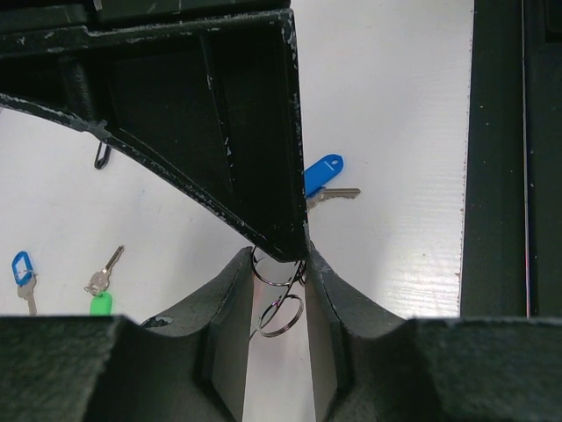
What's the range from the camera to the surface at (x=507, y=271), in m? 0.210
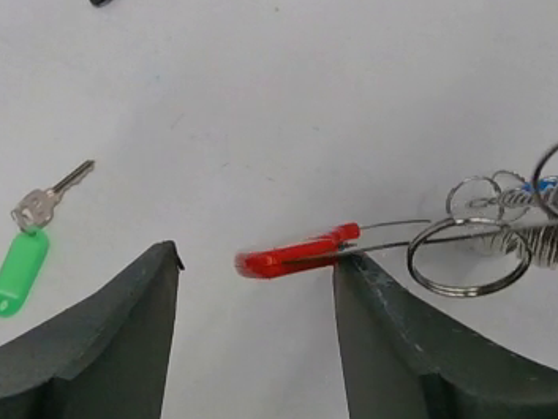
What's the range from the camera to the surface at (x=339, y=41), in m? 0.318
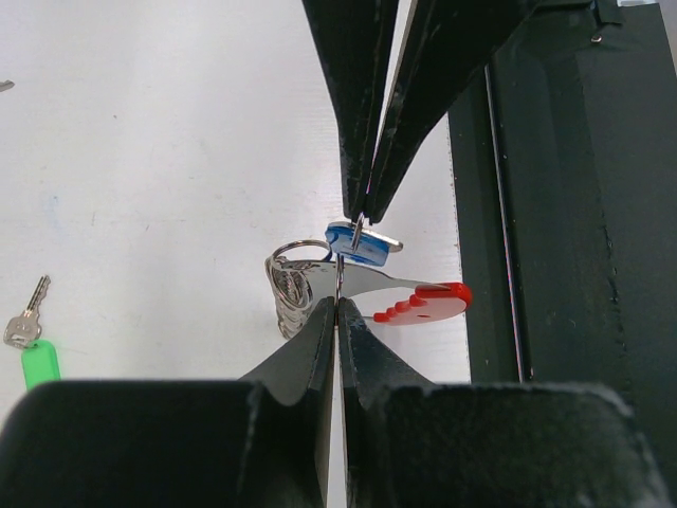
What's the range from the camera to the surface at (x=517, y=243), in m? 0.285
